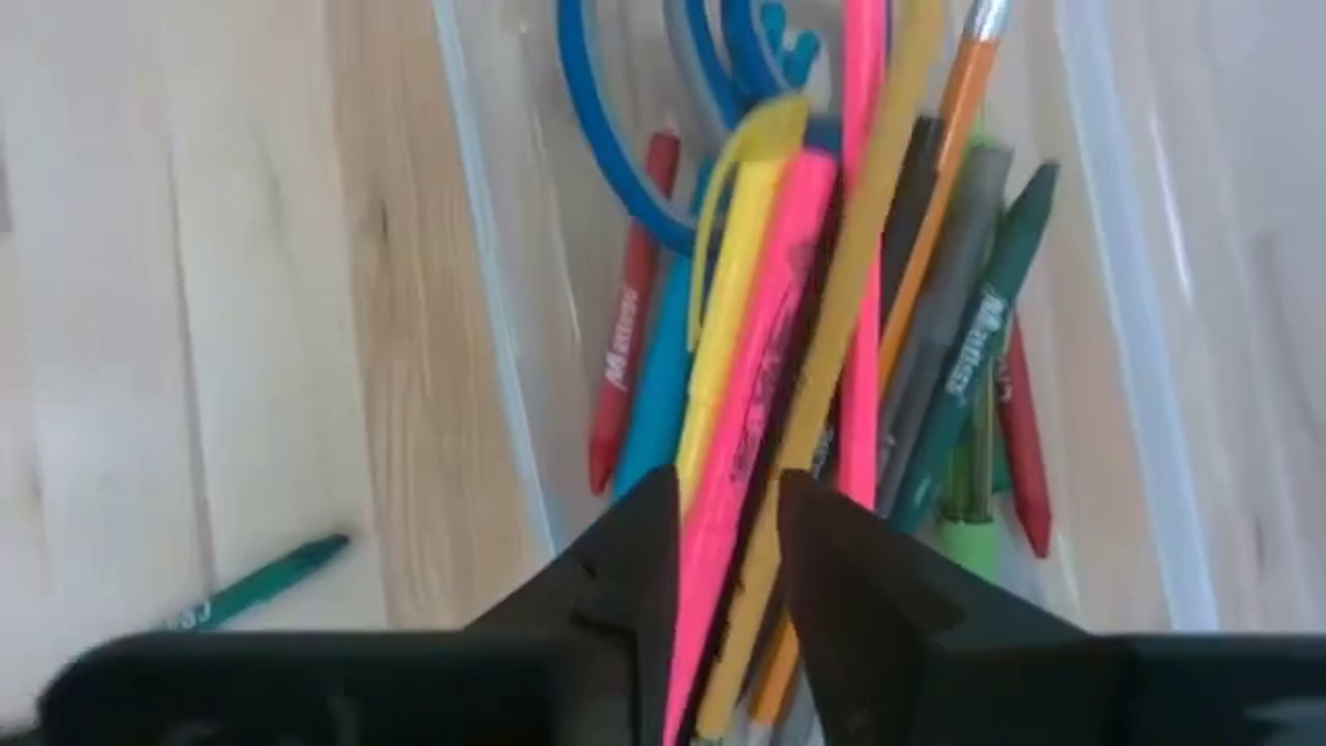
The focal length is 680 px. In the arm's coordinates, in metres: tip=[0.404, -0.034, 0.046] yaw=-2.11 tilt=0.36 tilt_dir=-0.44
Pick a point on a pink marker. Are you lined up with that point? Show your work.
Pink marker: pixel (753, 394)
Where the gripper would land: (723, 472)
Offset right in the picture: about 0.005 m
Offset up in the picture: about 0.015 m
Picture right, in the arm's axes = (cos(yaw), sin(yaw)) = (cos(-2.11), sin(-2.11)) = (-0.513, -0.858)
Picture up, in the arm's axes = (-sin(yaw), cos(yaw)) = (0.858, -0.513)
Move = offset right * picture right + offset up * picture up = 0.005 * (-0.513, -0.858) + 0.015 * (0.858, -0.513) = (0.010, -0.012) m
Goal = tip + move = (0.404, -0.034) + (0.010, -0.012) = (0.414, -0.046) m
Length of the move = sqrt(0.010^2 + (-0.012)^2) = 0.016 m
Lined up (within 0.02 m)? 0.016 < 0.02, so yes
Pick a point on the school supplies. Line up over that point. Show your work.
School supplies: pixel (891, 311)
Where the gripper would land: (723, 472)
Offset right in the picture: about 0.033 m
Offset up in the picture: about 0.032 m
Picture right, in the arm's axes = (cos(yaw), sin(yaw)) = (cos(-2.11), sin(-2.11)) = (-0.513, -0.858)
Picture up, in the arm's axes = (-sin(yaw), cos(yaw)) = (0.858, -0.513)
Move = offset right * picture right + offset up * picture up = 0.033 * (-0.513, -0.858) + 0.032 * (0.858, -0.513) = (0.011, -0.045) m
Goal = tip + move = (0.404, -0.034) + (0.011, -0.045) = (0.415, -0.079) m
Length of the move = sqrt(0.011^2 + (-0.045)^2) = 0.046 m
Lined up to begin with (within 0.02 m)? 0.046 >= 0.02, so no
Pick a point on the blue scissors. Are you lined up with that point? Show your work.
Blue scissors: pixel (693, 79)
Where the gripper would land: (723, 472)
Offset right in the picture: about -0.007 m
Offset up in the picture: about 0.083 m
Picture right, in the arm's axes = (cos(yaw), sin(yaw)) = (cos(-2.11), sin(-2.11)) = (-0.513, -0.858)
Picture up, in the arm's axes = (-sin(yaw), cos(yaw)) = (0.858, -0.513)
Move = offset right * picture right + offset up * picture up = -0.007 * (-0.513, -0.858) + 0.083 * (0.858, -0.513) = (0.075, -0.037) m
Goal = tip + move = (0.404, -0.034) + (0.075, -0.037) = (0.479, -0.071) m
Length of the move = sqrt(0.075^2 + (-0.037)^2) = 0.084 m
Lined up (within 0.02 m)? 0.084 >= 0.02, so no
